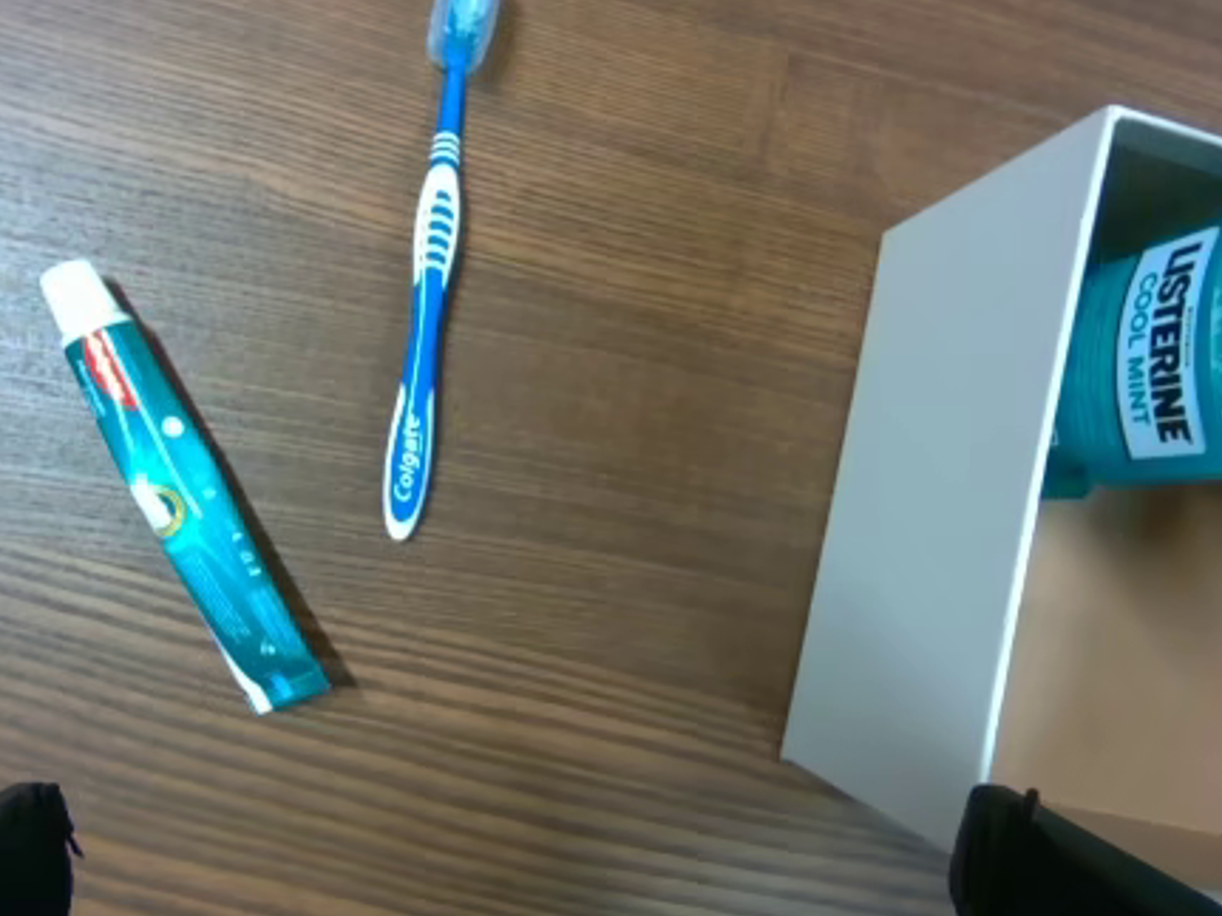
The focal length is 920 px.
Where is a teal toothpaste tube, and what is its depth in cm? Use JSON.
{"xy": [165, 460], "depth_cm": 26.4}
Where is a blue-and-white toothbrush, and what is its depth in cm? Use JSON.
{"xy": [438, 233], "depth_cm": 28.3}
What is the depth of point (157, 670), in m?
0.281
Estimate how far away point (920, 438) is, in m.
0.265
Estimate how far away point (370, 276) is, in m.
0.293
